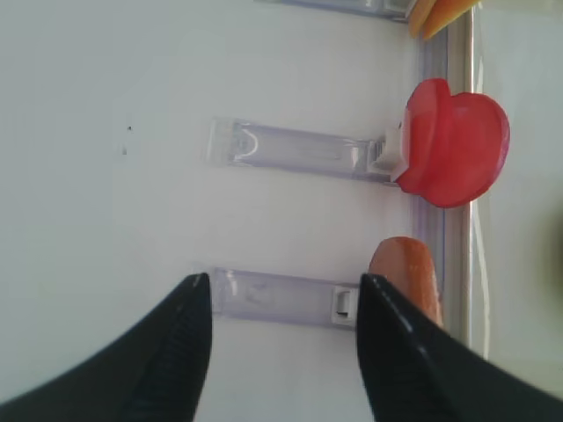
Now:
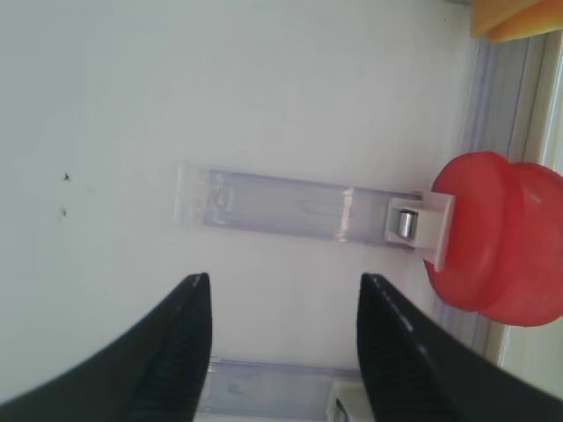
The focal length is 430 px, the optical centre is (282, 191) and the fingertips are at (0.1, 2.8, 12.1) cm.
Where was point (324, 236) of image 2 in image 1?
[321, 172]
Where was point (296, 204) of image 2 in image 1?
[299, 148]
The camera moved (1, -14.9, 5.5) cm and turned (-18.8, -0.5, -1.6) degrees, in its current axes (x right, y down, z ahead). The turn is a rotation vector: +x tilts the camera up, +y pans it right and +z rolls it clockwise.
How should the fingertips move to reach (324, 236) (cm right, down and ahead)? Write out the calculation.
Match in image 1: (321, 172)
Lens distortion: small
Without the rotation = (321, 172) rotated by (18.8, 0.5, 1.6) degrees = (330, 24)
Parallax in y = 24 - 236 = -212 px
Pixels from centre = 24 - 191 = -167 px
Depth = (focal length · move down - pixels from centre · move ahead) / parallax = (430 · (-14.9) - (-167) · 5.5) / (-212) = (-6407 - (-918.5)) / (-212) = -5488.5 / (-212) = 25.9 cm
Right of the camera = (x - centre x) · depth / focal length = (324 - 282) · 25.9 / 430 = 2.5 cm
Down from the camera = (y - centre y) · depth / focal length = (236 - 191) · 25.9 / 430 = 2.7 cm
From the fingertips = (right, down, depth) - fingertips = (2.5, 2.7, 25.9) - (0.1, 2.8, 12.1) = (2.4, -0.1, 13.8) cm
Between the fingers? no
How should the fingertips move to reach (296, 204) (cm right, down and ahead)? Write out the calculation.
Match in image 1: (299, 148)
Lens distortion: small
Without the rotation = (299, 148) rotated by (18.8, 0.5, 1.6) degrees = (308, -4)
Parallax in y = -4 - 204 = -208 px
Pixels from centre = -4 - 191 = -195 px
Depth = (focal length · move down - pixels from centre · move ahead) / parallax = (430 · (-14.9) - (-195) · 5.5) / (-208) = (-6407 - (-1072.5)) / (-208) = -5334.5 / (-208) = 25.6 cm
Right of the camera = (x - centre x) · depth / focal length = (296 - 282) · 25.6 / 430 = 0.8 cm
Down from the camera = (y - centre y) · depth / focal length = (204 - 191) · 25.6 / 430 = 0.8 cm
From the fingertips = (right, down, depth) - fingertips = (0.8, 0.8, 25.6) - (0.1, 2.8, 12.1) = (0.7, -2.0, 13.5) cm
Between the fingers? no
